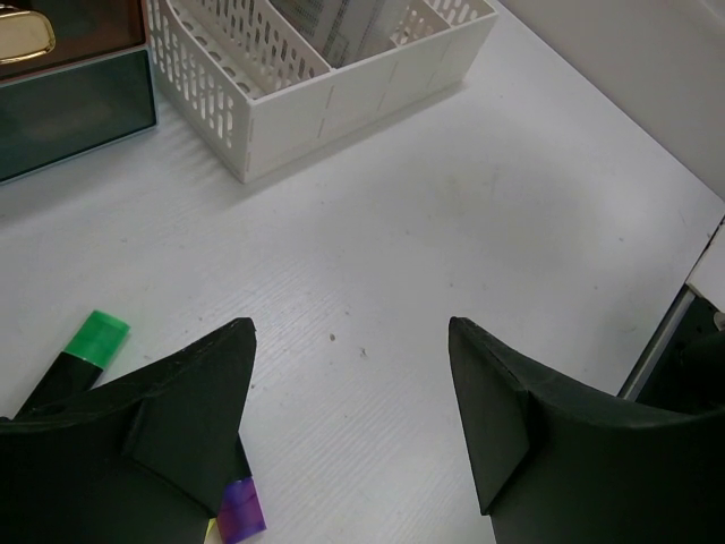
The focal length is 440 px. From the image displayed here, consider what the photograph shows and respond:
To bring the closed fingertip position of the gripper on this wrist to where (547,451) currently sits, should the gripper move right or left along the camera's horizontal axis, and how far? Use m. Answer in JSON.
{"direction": "right", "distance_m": 0.034}

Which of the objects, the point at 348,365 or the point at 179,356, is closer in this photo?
the point at 179,356

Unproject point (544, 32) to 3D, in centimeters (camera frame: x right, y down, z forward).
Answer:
(26.5, -36.5, 65.1)

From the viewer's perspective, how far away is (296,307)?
1.134 feet

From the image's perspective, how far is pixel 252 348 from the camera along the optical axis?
146 mm

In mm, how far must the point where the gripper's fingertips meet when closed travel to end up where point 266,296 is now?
206

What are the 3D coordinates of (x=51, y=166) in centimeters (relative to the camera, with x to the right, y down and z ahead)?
(-24.0, -8.6, 33.5)

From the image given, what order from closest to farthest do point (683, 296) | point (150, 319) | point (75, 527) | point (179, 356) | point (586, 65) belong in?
point (75, 527), point (179, 356), point (150, 319), point (683, 296), point (586, 65)

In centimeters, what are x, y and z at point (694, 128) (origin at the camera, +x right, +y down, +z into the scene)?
(44.0, -20.0, 58.6)

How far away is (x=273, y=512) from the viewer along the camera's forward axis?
0.28 meters

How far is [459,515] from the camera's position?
31.1cm

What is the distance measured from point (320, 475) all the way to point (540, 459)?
10.05 inches

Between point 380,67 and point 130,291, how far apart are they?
0.893ft

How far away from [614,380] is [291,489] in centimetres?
30.6

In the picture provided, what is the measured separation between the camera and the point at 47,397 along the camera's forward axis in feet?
0.85

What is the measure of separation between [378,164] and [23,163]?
0.29 metres

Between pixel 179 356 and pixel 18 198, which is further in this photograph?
pixel 18 198

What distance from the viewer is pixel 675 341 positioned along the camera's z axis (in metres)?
0.45

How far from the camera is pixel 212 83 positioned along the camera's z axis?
0.33 meters

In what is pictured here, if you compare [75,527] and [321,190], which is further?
[321,190]

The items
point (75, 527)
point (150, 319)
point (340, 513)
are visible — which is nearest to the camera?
point (75, 527)

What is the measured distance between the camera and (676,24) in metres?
0.54

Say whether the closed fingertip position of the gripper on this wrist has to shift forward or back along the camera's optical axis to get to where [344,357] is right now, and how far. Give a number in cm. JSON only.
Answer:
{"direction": "forward", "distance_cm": 19.0}

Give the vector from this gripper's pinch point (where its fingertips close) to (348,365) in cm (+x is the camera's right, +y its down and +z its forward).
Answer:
(-0.7, 5.0, 18.8)

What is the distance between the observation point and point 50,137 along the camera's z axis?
1.038ft

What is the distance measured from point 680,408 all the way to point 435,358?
24.5cm

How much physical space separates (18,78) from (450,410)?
0.37 m
